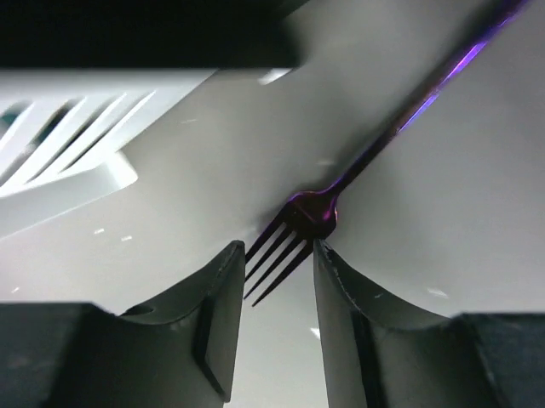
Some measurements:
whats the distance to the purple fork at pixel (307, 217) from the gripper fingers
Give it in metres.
0.019 meters

